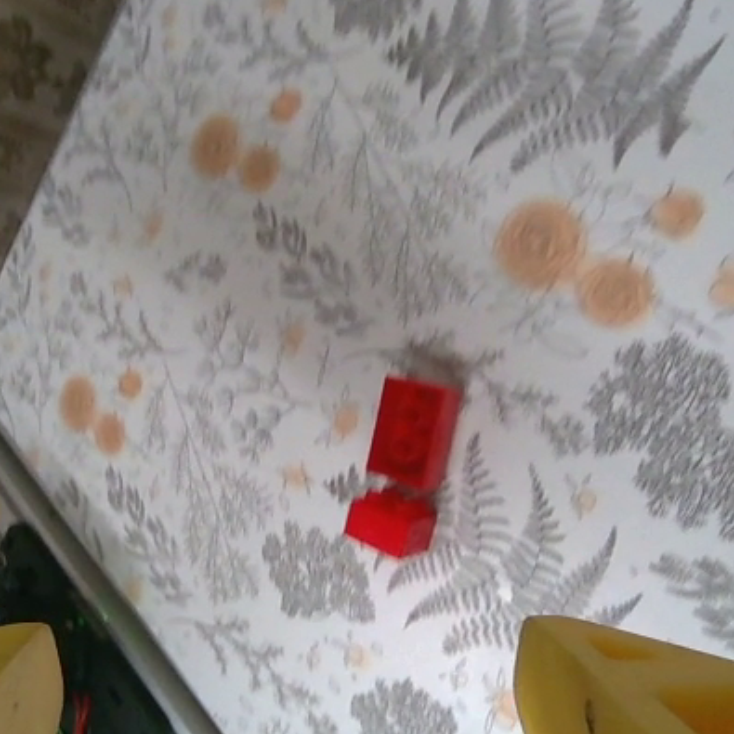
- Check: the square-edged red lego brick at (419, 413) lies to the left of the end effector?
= nope
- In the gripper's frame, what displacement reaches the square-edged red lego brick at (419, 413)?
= 66 millimetres right / 87 millimetres down / 230 millimetres forward
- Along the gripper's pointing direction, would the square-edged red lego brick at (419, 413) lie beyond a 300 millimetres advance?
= nope
